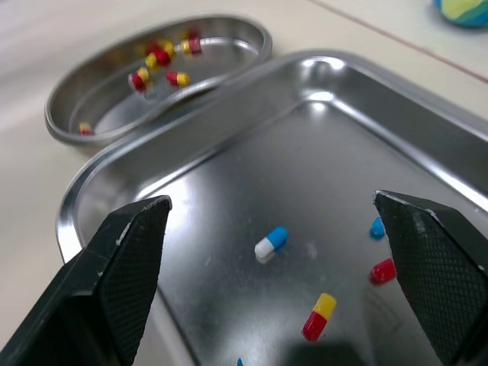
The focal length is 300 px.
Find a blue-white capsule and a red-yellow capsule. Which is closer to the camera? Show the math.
Blue-white capsule: at (264, 249), depth ≈ 15.4 cm
Red-yellow capsule: at (316, 323), depth ≈ 13.1 cm
Depths: 13.1 < 15.4
Closer to the camera: red-yellow capsule
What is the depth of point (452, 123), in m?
0.164
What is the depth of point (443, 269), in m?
0.067
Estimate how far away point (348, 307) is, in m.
0.133
